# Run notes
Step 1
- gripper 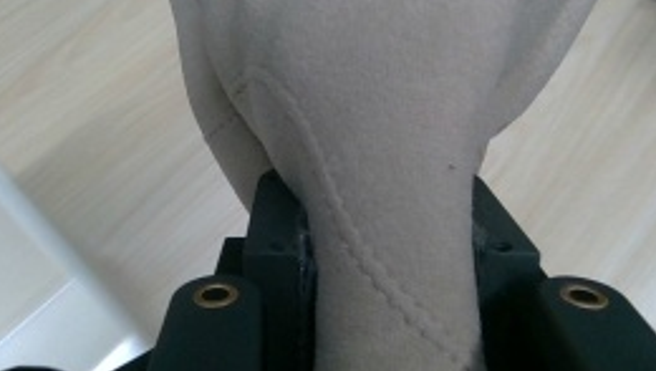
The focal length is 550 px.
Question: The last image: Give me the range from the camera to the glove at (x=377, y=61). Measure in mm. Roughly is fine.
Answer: 89 millimeters.

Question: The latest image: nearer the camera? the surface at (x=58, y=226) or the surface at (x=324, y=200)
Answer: The surface at (x=324, y=200).

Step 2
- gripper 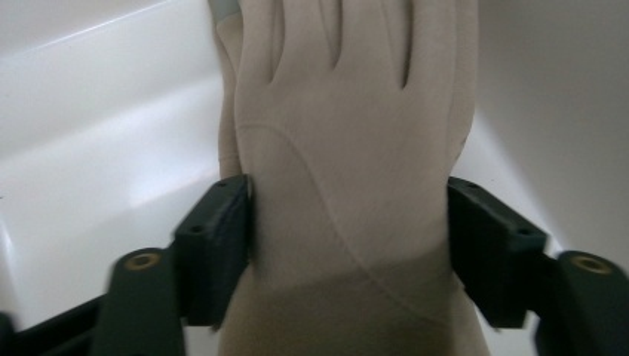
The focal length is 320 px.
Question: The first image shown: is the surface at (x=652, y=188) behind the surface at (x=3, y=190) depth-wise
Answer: Yes.

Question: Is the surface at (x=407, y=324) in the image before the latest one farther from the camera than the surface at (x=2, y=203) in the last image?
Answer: No.

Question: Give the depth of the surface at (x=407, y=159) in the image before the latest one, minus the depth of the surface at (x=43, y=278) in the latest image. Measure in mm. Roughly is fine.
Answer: -42 millimeters.

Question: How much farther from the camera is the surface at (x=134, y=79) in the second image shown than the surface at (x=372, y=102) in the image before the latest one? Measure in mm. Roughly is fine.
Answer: 61 millimeters.

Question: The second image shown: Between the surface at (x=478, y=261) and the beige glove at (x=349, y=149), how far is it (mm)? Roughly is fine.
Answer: 43 millimeters.

